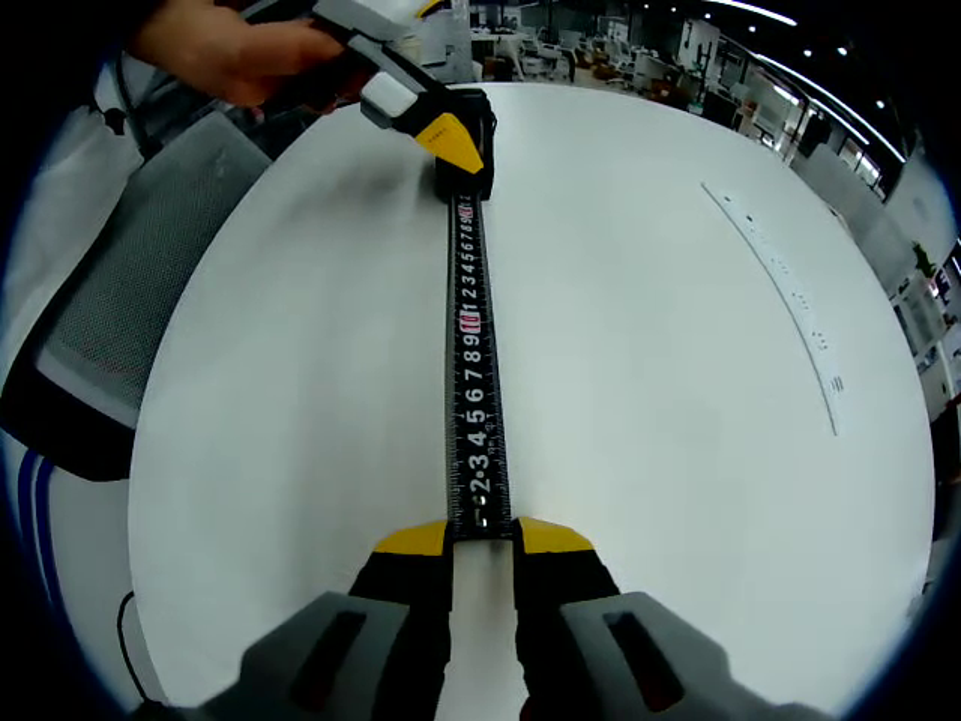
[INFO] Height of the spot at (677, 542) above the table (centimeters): 0.0
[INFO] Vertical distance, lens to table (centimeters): 14.4
